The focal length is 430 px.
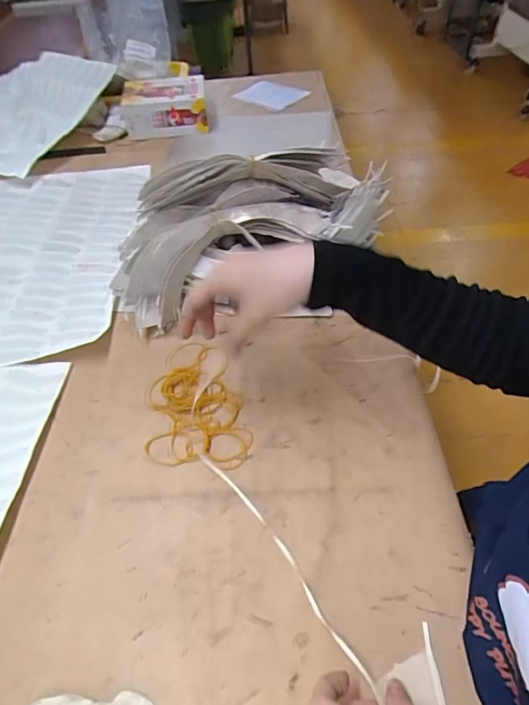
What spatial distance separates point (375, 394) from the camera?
0.45 meters

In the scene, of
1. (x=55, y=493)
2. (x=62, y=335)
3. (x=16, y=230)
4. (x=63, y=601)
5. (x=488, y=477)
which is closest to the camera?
(x=63, y=601)

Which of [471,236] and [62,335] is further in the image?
[471,236]

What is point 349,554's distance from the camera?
354mm

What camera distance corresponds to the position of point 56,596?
34.4 centimetres

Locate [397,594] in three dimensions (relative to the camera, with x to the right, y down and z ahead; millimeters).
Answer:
(102, 187, 335)

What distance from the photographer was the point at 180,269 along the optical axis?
527mm

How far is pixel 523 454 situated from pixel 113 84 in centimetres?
134.4

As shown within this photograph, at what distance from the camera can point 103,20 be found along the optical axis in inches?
36.80

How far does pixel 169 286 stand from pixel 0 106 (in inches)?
27.75

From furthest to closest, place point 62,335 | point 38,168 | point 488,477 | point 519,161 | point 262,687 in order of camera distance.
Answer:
point 519,161
point 488,477
point 38,168
point 62,335
point 262,687

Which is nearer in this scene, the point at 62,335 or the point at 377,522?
the point at 377,522

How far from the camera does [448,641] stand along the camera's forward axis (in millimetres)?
315

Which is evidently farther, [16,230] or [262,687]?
[16,230]

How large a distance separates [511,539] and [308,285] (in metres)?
0.22

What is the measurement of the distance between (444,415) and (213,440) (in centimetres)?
100.1

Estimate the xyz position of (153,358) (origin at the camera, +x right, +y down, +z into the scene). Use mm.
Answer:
(-128, 7, 502)

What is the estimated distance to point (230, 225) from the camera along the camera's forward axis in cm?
52.4

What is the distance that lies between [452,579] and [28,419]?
0.42 meters

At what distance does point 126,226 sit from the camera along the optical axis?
0.66 meters

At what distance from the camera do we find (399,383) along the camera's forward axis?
1.492 feet

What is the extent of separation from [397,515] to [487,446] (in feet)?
3.28

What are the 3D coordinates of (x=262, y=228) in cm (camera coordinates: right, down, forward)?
(-0.2, -15.3, 53.7)
